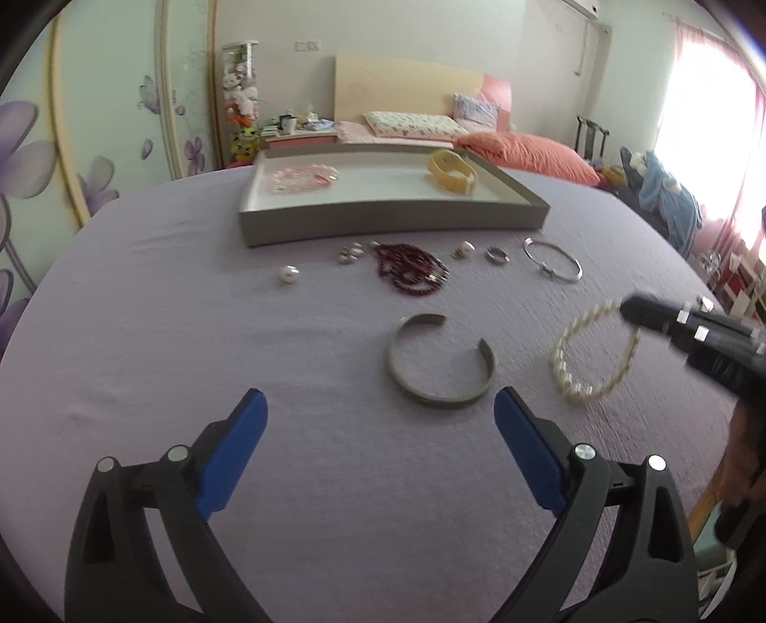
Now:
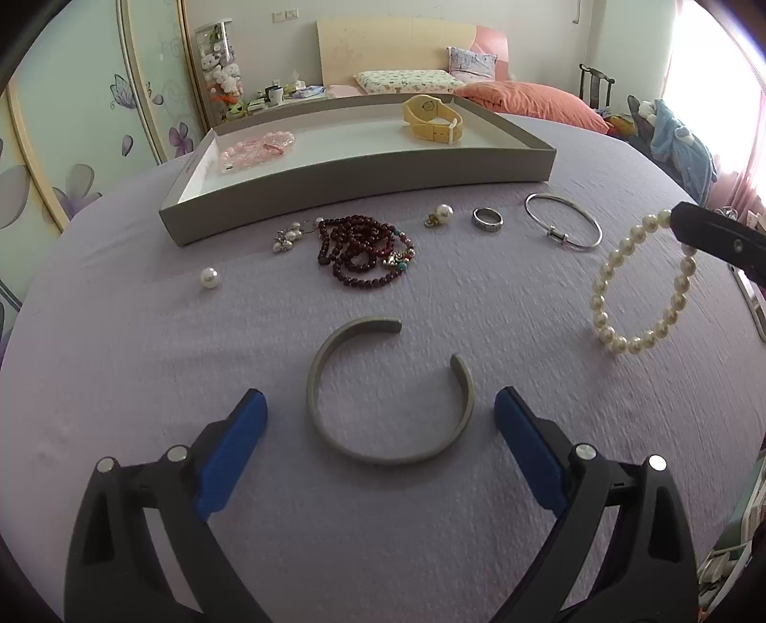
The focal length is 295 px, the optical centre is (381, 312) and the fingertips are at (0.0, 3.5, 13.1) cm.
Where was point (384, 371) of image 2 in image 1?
[434, 348]
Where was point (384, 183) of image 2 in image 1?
[421, 222]
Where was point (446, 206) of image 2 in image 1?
[468, 243]
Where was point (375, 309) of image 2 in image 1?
[425, 309]
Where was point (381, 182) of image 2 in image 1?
[419, 221]
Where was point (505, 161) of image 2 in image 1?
[509, 212]
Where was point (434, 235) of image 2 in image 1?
[460, 264]
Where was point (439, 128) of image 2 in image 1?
[458, 180]
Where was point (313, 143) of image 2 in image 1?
[354, 180]
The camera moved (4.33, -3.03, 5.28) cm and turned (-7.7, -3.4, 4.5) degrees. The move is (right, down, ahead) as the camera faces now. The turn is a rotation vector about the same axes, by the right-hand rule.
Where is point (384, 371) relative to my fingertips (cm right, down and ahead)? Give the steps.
In image 1: (434, 348)
Lens distortion: small
Corrected for the turn = (434, 348) rotated by (7.7, 3.4, -4.5) degrees = (453, 303)
Parallax in x = 453 - 384 = 69 px
Pixels from centre = 453 - 381 = 72 px
Depth = (focal length · move right - pixels from centre · move ahead) / parallax = (295 · 4.33 - 72 · 5.28) / 69 = (1277.35 - 380.16) / 69 = 897.19 / 69 = 13.0 cm
Right of the camera = (x - centre x) · depth / focal length = (384 - 381) · 13.0 / 295 = 0.1 cm
Down from the camera = (y - centre y) · depth / focal length = (371 - 312) · 13.0 / 295 = 2.6 cm
From the fingertips = (right, down, depth) - fingertips = (0.1, 2.6, 13.0) - (0.0, 3.5, 13.1) = (0.1, -0.9, -0.1) cm
Would the fingertips close on that exact spot? yes
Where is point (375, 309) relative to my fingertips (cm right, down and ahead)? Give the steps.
In image 1: (425, 309)
Lens distortion: small
Corrected for the turn = (425, 309) rotated by (7.7, 3.4, -4.5) degrees = (442, 265)
Parallax in x = 442 - 375 = 67 px
Pixels from centre = 442 - 381 = 61 px
Depth = (focal length · move right - pixels from centre · move ahead) / parallax = (295 · 4.33 - 61 · 5.28) / 67 = (1277.35 - 322.08) / 67 = 955.27 / 67 = 14.3 cm
Right of the camera = (x - centre x) · depth / focal length = (375 - 381) · 14.3 / 295 = -0.3 cm
Down from the camera = (y - centre y) · depth / focal length = (309 - 312) · 14.3 / 295 = -0.1 cm
From the fingertips = (right, down, depth) - fingertips = (-0.3, -0.1, 14.3) - (0.0, 3.5, 13.1) = (-0.3, -3.6, 1.2) cm
Would the fingertips close on that exact spot? no
